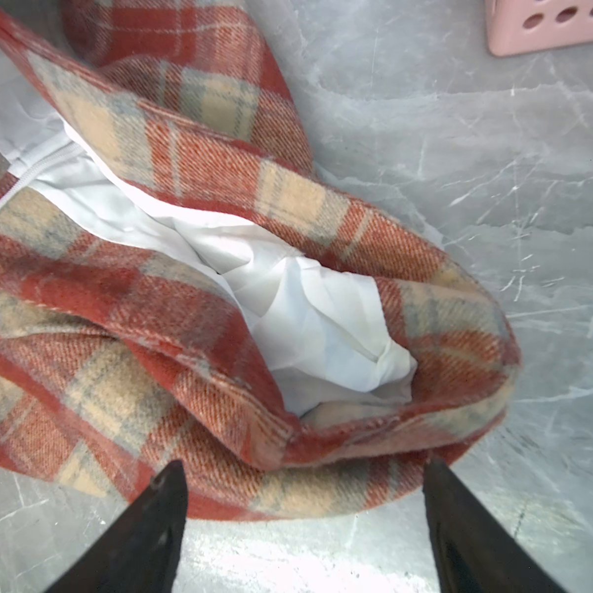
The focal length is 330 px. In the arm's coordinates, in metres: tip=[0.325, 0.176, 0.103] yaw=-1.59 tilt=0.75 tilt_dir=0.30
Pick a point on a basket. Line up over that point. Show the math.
Basket: pixel (528, 25)
Spot straight below the gripper: (348, 427)
Gap right in the image ≈ 0.106 m
Gap up in the image ≈ 0.192 m
Image right, in the arm's axes = (cos(yaw), sin(yaw)) = (cos(-1.59), sin(-1.59)) = (-0.019, -1.000)
Image up, in the arm's axes = (-sin(yaw), cos(yaw)) = (1.000, -0.019)
Move = gap right × image right + gap up × image up = 0.106 × (-0.019, -1.000) + 0.192 × (1.000, -0.019) = (0.190, -0.110) m
Goal = tip + move = (0.325, 0.176) + (0.190, -0.110) = (0.515, 0.066) m
Distance to move = √(0.190² + (-0.110)²) = 0.220 m
Lined up before the move (within 0.02 m)? 0.220 ≥ 0.02, so no
